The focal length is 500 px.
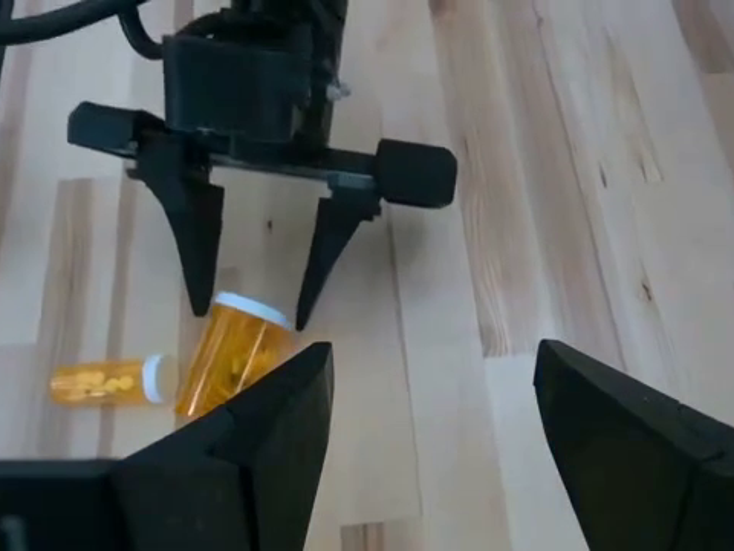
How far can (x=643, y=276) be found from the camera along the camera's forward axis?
0.936 ft

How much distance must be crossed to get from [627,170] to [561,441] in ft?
0.897

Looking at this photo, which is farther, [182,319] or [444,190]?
[182,319]

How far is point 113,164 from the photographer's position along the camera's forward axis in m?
0.342

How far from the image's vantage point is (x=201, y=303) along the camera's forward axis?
0.857 ft

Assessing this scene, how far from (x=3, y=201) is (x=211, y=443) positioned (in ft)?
1.187

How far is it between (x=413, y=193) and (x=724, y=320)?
7.89 inches

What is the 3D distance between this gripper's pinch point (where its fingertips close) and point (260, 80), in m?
0.121

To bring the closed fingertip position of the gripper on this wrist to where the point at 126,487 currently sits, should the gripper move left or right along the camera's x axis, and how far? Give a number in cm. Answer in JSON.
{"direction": "left", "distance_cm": 3.4}

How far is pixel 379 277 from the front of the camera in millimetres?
299

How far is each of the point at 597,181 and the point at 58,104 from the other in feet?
1.239

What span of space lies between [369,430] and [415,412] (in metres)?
0.027

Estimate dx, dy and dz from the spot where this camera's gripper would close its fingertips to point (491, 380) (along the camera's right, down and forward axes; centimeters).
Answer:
(5.4, 4.0, 16.5)

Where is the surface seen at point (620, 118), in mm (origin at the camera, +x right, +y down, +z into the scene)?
(170, -105, 321)

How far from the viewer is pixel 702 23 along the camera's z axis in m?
0.341

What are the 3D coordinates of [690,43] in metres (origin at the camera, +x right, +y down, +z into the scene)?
(0.230, -0.164, 0.337)

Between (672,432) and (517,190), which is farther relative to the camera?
(517,190)

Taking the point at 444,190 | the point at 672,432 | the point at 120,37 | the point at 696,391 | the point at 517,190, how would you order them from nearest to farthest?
the point at 672,432, the point at 444,190, the point at 696,391, the point at 517,190, the point at 120,37

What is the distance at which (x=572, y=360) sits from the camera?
0.296 ft

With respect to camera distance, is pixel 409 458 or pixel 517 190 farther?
pixel 517 190

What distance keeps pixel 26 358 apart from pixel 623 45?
17.42 inches

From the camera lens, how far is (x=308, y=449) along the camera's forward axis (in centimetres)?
8.5

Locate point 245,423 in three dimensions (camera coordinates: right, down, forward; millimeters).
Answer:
(-17, 20, 69)

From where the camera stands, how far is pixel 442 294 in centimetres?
29.3

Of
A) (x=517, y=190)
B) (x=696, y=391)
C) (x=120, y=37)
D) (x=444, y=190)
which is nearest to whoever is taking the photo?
(x=444, y=190)

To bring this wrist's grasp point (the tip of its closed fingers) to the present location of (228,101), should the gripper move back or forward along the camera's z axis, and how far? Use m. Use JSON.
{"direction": "forward", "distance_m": 0.069}

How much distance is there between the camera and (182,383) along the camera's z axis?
288 millimetres
